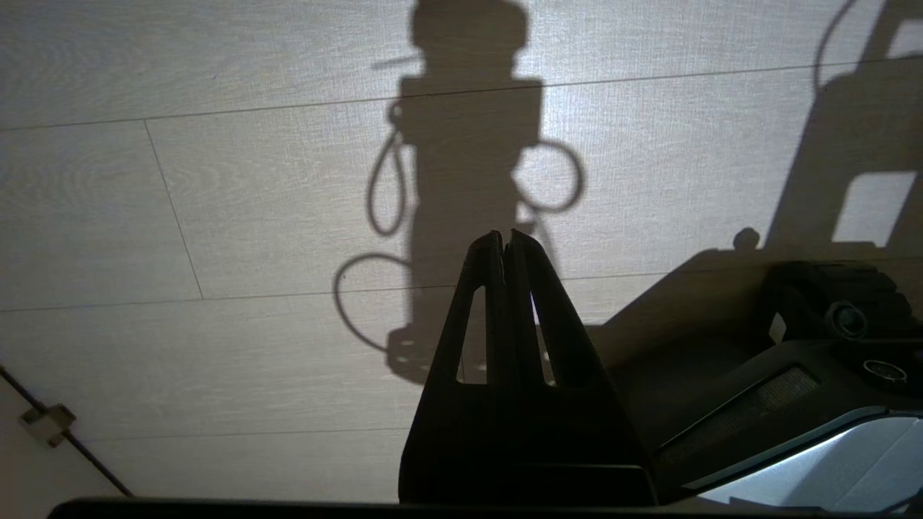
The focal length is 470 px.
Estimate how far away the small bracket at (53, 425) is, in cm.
56.4
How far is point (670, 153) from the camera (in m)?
0.45
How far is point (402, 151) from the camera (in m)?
0.45
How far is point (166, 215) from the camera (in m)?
0.49
